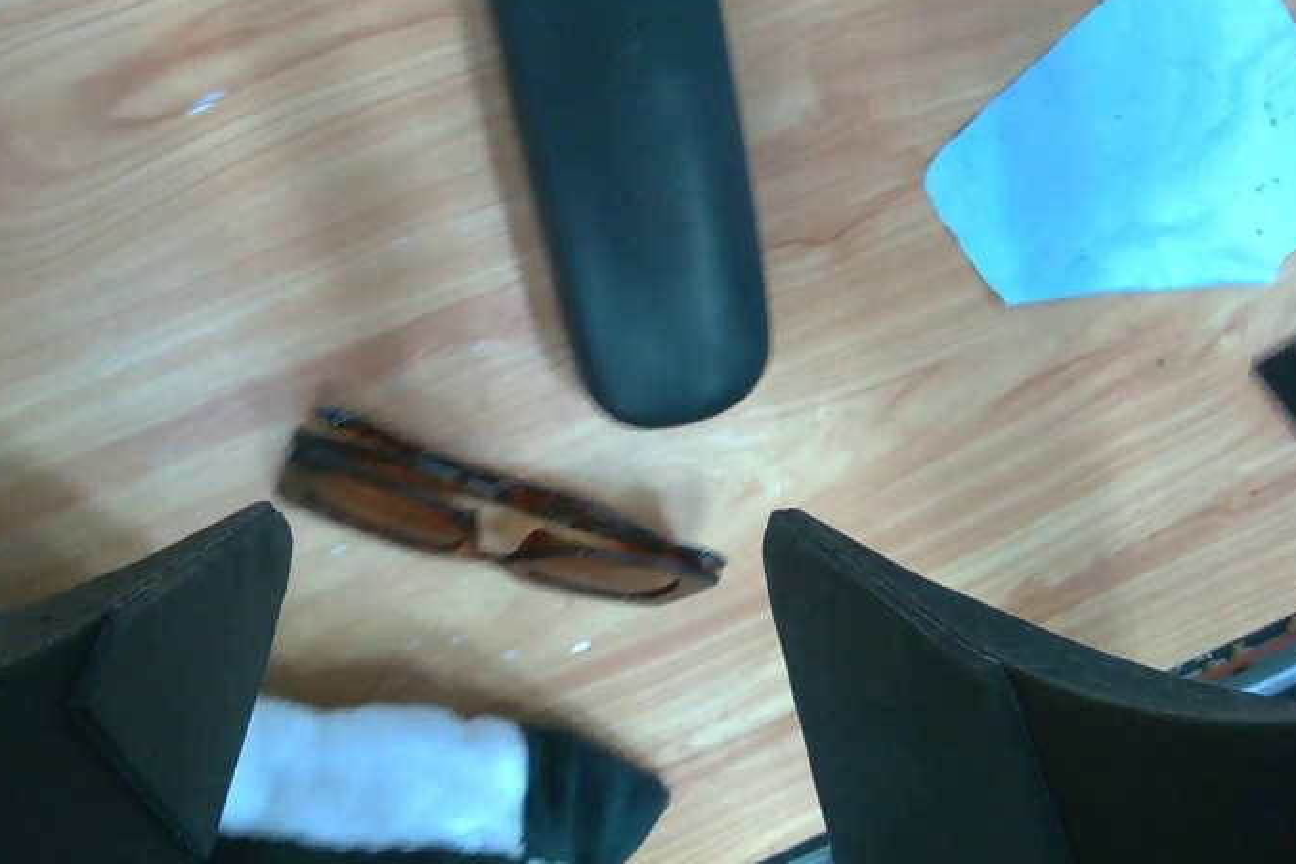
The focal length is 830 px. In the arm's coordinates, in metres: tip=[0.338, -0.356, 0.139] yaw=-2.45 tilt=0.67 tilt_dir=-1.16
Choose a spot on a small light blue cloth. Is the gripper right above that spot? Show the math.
Small light blue cloth: pixel (1130, 180)
Spot straight below the gripper: (448, 382)
Error right in the image ~ 0.247 m
Error up in the image ~ 0.071 m
Image right, in the arm's axes = (cos(yaw), sin(yaw)) = (cos(-2.45), sin(-2.45)) = (-0.770, -0.638)
Image up, in the arm's axes = (-sin(yaw), cos(yaw)) = (0.638, -0.770)
Move = error right * image right + error up * image up = 0.247 * (-0.770, -0.638) + 0.071 * (0.638, -0.770) = (-0.145, -0.212) m
Goal = tip + move = (0.338, -0.356) + (-0.145, -0.212) = (0.193, -0.568) m
Length of the move = sqrt((-0.145)**2 + (-0.212)**2) = 0.257 m
Lined up (within 0.02 m)? 0.257 >= 0.02, so no
